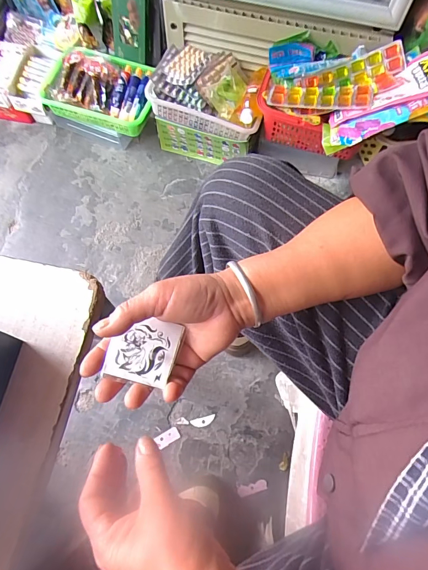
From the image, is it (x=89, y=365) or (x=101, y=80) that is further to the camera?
(x=101, y=80)

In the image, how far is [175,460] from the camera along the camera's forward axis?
0.706m

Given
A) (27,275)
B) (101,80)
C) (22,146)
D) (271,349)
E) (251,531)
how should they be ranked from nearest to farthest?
(27,275) < (271,349) < (251,531) < (101,80) < (22,146)

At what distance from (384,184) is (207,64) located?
71.4cm

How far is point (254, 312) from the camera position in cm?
30.9

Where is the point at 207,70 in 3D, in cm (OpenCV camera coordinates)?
(-1.5, -49.7, 83.4)

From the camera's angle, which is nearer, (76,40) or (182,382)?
(182,382)

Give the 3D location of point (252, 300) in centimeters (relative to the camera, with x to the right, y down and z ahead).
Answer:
(3.3, 1.3, 30.5)

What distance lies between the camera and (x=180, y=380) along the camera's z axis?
12.35 inches

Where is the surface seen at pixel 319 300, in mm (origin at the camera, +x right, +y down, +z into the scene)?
(93, 14, 316)

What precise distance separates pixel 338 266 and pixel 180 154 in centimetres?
77.5

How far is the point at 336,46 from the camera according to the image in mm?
780

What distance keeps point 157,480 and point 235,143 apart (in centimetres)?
77.9

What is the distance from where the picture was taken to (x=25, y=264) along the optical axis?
38.7 cm

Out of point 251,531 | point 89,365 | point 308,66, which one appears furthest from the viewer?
point 308,66

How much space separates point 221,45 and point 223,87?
117 millimetres

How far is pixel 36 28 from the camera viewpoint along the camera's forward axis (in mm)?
957

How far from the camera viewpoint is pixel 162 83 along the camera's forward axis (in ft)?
2.729

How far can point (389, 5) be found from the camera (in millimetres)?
719

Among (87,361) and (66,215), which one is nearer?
(87,361)

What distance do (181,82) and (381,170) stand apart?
689mm

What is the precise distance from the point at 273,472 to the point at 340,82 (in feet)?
2.688

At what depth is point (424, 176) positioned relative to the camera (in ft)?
0.895
